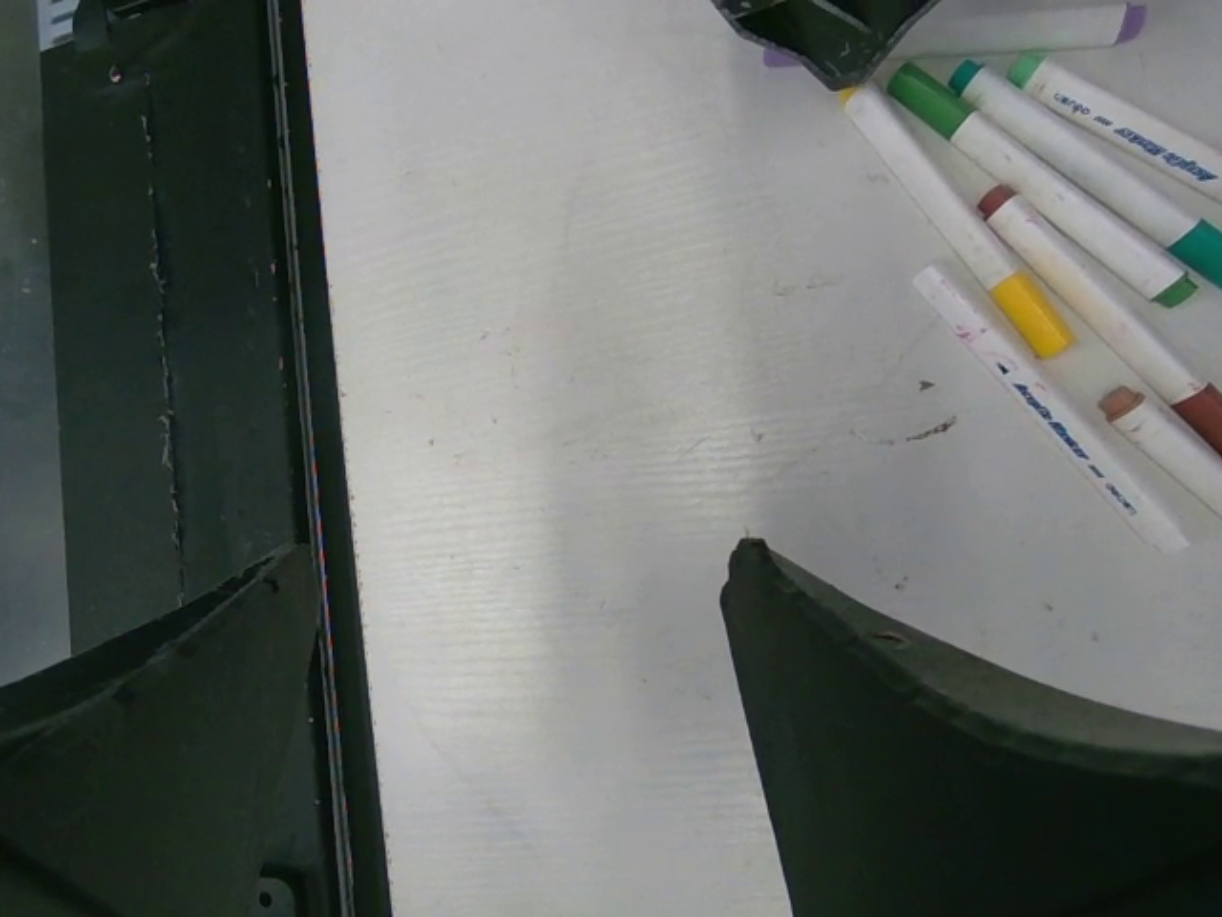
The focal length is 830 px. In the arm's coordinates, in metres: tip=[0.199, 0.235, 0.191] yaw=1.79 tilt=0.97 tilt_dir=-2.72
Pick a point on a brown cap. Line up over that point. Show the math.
Brown cap: at (1219, 421)
Going straight down, the gripper lands at: (655, 537)
Offset right in the image ~ 0.182 m
Offset up in the image ~ 0.037 m
Image right, in the arm's axes = (cos(yaw), sin(yaw)) = (cos(1.79), sin(1.79)) = (-0.217, 0.976)
Image up, in the arm's axes = (-sin(yaw), cos(yaw)) = (-0.976, -0.217)
Move = offset right * image right + offset up * image up = 0.182 * (-0.217, 0.976) + 0.037 * (-0.976, -0.217) = (-0.076, 0.170) m
Target = tip + move = (0.199, 0.235) + (-0.076, 0.170) = (0.123, 0.405) m
Distance to move = sqrt((-0.076)**2 + 0.170**2) = 0.186 m
Already lined up (within 0.02 m)? 0.186 >= 0.02, so no
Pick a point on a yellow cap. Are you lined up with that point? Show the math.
Yellow cap: at (1016, 295)
Going straight down, the gripper lands at: (655, 537)
Offset right in the image ~ 0.126 m
Offset up in the image ~ 0.083 m
Image right, in the arm's axes = (cos(yaw), sin(yaw)) = (cos(1.79), sin(1.79)) = (-0.217, 0.976)
Image up, in the arm's axes = (-sin(yaw), cos(yaw)) = (-0.976, -0.217)
Move = offset right * image right + offset up * image up = 0.126 * (-0.217, 0.976) + 0.083 * (-0.976, -0.217) = (-0.108, 0.105) m
Target = tip + move = (0.199, 0.235) + (-0.108, 0.105) = (0.091, 0.340) m
Distance to move = sqrt((-0.108)**2 + 0.105**2) = 0.151 m
Lined up (within 0.02 m)? 0.151 >= 0.02, so no
